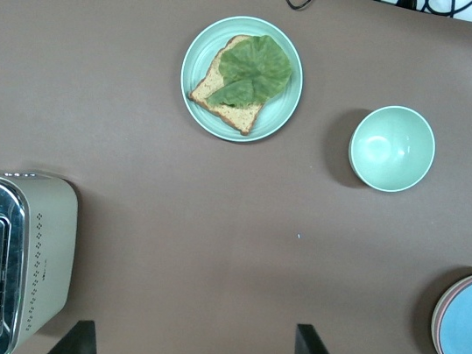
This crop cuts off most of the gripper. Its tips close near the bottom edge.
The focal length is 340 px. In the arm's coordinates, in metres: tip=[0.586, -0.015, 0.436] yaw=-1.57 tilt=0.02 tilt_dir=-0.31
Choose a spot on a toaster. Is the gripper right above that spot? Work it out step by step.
Toaster: at (10, 221)
Where the gripper would land: (210, 232)
Error right in the picture: about -0.245 m
Error up in the picture: about 0.040 m
Picture right, in the arm's axes = (cos(yaw), sin(yaw)) = (cos(-1.57), sin(-1.57)) = (0.001, -1.000)
Picture up, in the arm's axes = (-sin(yaw), cos(yaw)) = (1.000, 0.001)
Move = error right * picture right + error up * picture up = -0.245 * (0.001, -1.000) + 0.040 * (1.000, 0.001) = (0.040, 0.245) m
Target = tip + move = (0.586, -0.015) + (0.040, 0.245) = (0.626, 0.230) m
Distance to move = sqrt(0.040^2 + 0.245^2) = 0.248 m
Lined up (within 0.02 m)? 0.248 >= 0.02, so no
